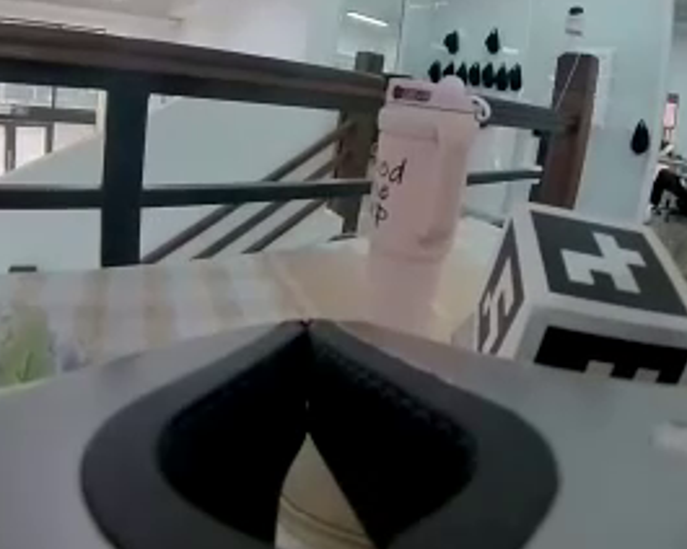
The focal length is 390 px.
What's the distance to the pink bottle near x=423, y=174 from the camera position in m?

Roughly 0.33 m.

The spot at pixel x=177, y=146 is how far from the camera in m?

1.85 m or so.

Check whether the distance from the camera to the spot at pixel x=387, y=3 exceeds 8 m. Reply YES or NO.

NO.

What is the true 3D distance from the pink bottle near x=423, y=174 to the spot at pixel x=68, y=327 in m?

~0.36 m

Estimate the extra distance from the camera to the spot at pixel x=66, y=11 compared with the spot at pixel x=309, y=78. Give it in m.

Estimated 3.60 m.

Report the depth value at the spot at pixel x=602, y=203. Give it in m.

Roughly 3.13 m.

